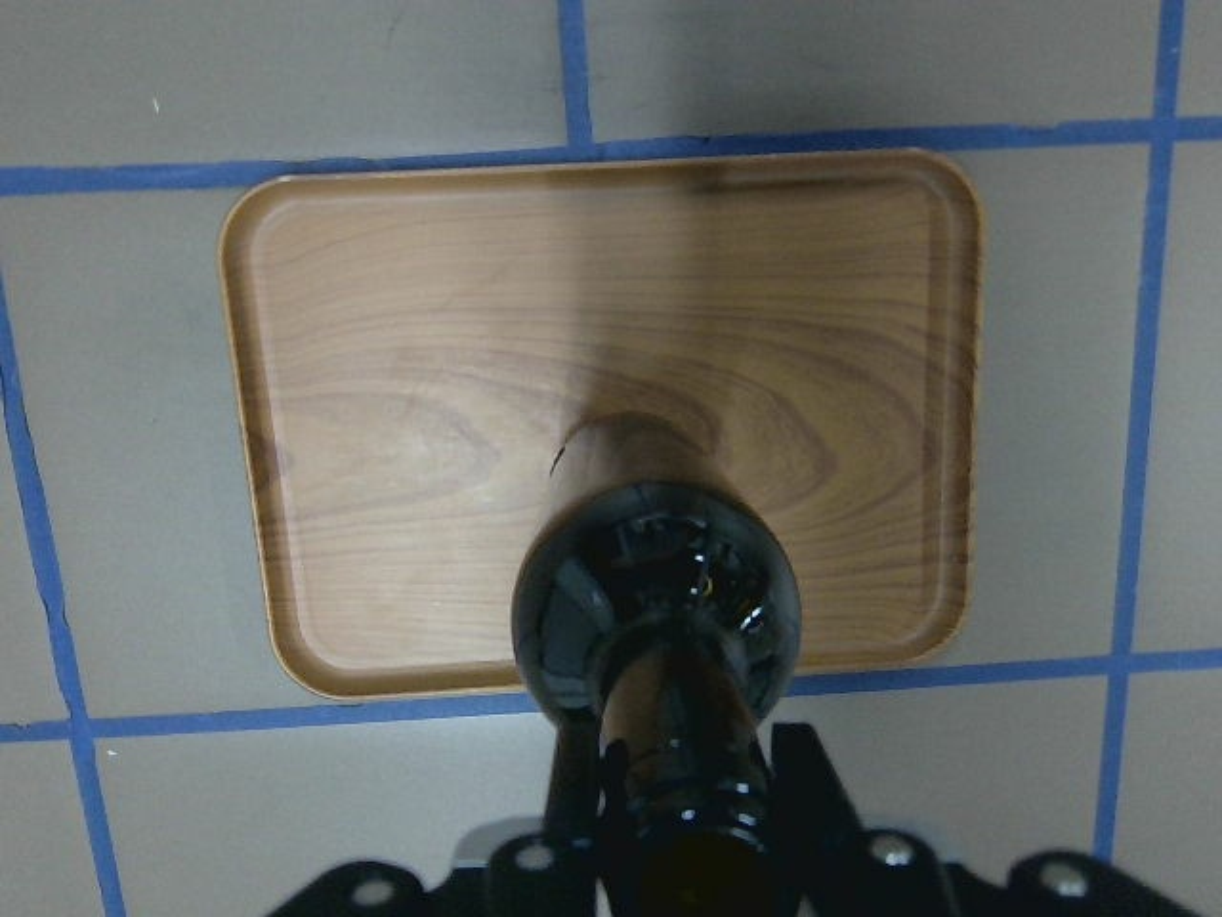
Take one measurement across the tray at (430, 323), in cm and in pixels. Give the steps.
True size: about 31.2 cm
Edge pixels: (245, 441), (972, 407)
Size in pixels = sqrt((972 - 245)^2 + (441 - 407)^2) = 728 px
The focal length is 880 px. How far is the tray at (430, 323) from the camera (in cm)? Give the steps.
Distance from the camera = focal length * true size / size in pixels = 880 * 31.2 / 728 = 37.7 cm
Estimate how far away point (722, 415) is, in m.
0.38
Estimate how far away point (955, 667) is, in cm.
41.2
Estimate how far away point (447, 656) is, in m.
0.40
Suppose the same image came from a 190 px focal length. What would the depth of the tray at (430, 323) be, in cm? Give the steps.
Distance from the camera = focal length * true size / size in pixels = 190 * 31.2 / 728 = 8.1 cm
